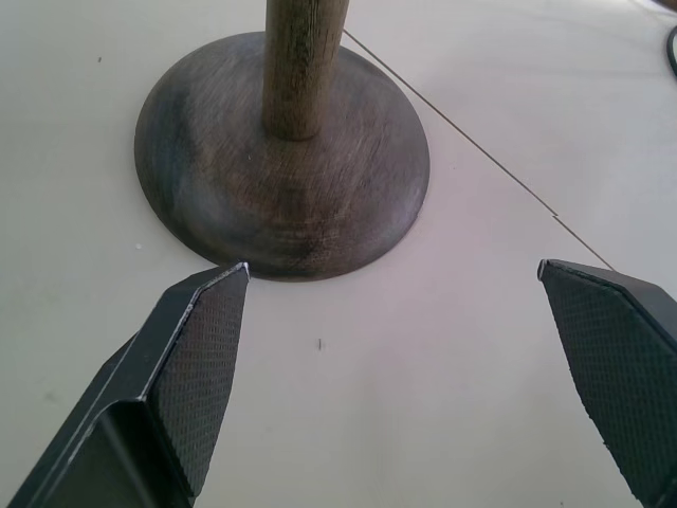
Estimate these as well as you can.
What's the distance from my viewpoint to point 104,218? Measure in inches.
6.5in

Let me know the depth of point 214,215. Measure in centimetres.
16.8cm

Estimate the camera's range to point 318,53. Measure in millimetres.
144mm

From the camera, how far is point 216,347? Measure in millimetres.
79mm

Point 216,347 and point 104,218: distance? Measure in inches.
4.6in

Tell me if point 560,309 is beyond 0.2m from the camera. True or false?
false

